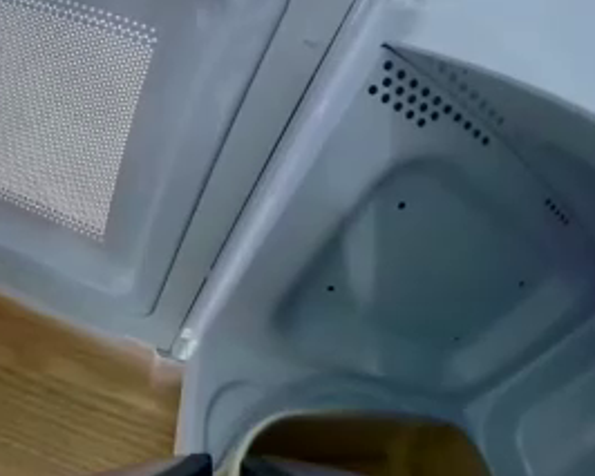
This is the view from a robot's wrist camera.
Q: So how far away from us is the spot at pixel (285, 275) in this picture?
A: 16.1 centimetres
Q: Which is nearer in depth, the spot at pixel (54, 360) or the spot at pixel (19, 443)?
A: the spot at pixel (19, 443)
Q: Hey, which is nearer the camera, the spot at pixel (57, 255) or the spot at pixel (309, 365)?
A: the spot at pixel (57, 255)
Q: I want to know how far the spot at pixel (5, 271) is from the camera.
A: 16.6 centimetres
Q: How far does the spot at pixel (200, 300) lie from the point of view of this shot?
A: 17.4 centimetres
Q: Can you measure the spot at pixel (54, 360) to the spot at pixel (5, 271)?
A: 6.9 centimetres
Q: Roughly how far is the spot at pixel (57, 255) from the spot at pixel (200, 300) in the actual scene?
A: 9.3 centimetres
